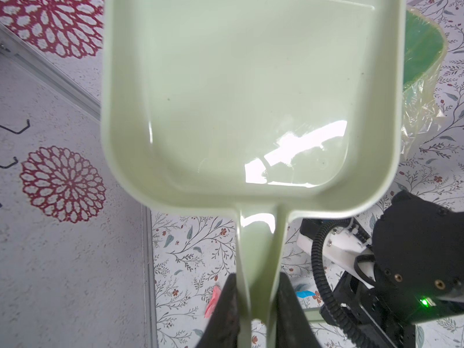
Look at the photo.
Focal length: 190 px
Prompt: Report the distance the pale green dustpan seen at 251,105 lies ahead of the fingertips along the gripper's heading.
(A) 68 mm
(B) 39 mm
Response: B

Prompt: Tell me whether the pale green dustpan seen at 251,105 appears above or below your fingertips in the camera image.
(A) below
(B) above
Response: B

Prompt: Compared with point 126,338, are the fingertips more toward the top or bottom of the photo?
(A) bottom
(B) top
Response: B

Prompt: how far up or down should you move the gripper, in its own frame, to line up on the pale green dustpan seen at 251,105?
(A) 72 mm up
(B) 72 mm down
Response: A

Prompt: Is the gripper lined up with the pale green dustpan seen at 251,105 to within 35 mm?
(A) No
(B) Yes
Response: A

